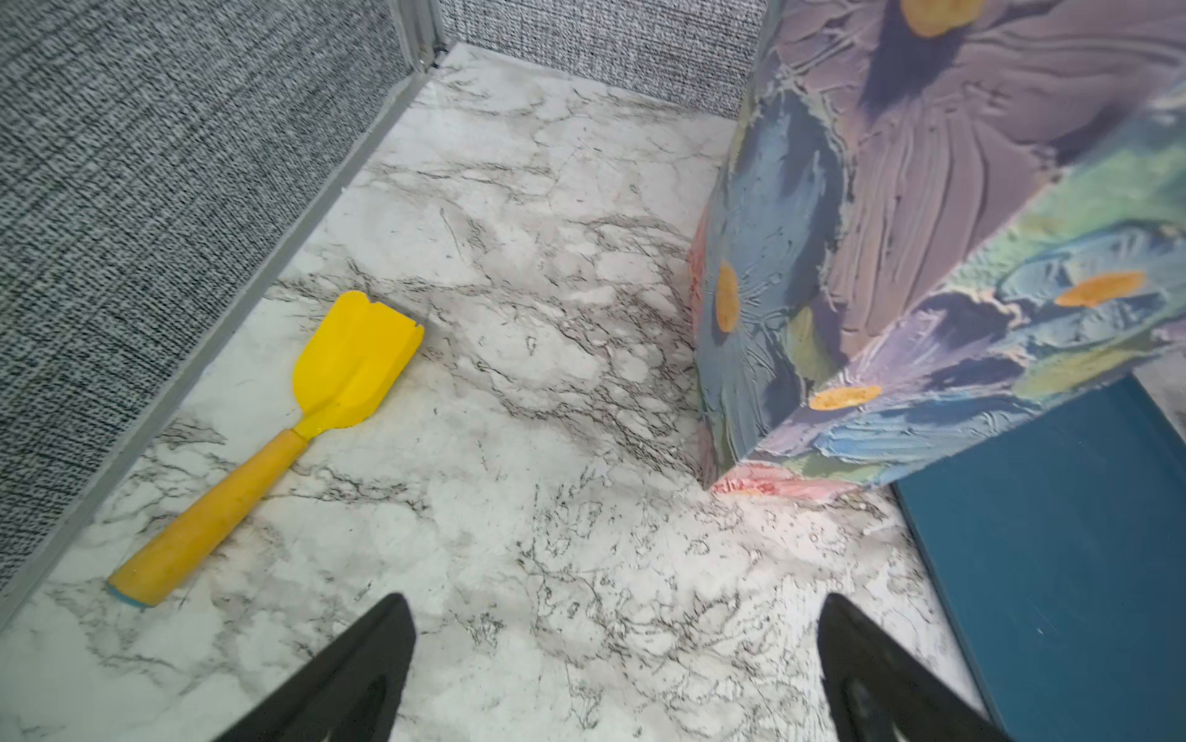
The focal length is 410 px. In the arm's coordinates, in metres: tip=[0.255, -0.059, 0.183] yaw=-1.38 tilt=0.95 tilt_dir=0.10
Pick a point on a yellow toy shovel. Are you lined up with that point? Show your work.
Yellow toy shovel: pixel (364, 344)
Going straight down, the gripper lands at: (570, 613)
Offset right in the image ≈ -0.152 m
Offset up in the image ≈ 0.159 m
Image right, in the arm's axes = (cos(yaw), sin(yaw)) = (cos(-1.38), sin(-1.38)) = (0.190, -0.982)
Image up, in the arm's axes = (-sin(yaw), cos(yaw)) = (0.982, 0.190)
Move = offset right · image right + offset up · image up = -0.152 · (0.190, -0.982) + 0.159 · (0.982, 0.190) = (0.127, 0.179) m
Target = tip + move = (0.255, -0.059) + (0.127, 0.179) = (0.382, 0.120) m
Length of the move = √(0.127² + 0.179²) = 0.219 m
Lined up (within 0.02 m)? 0.219 ≥ 0.02, so no
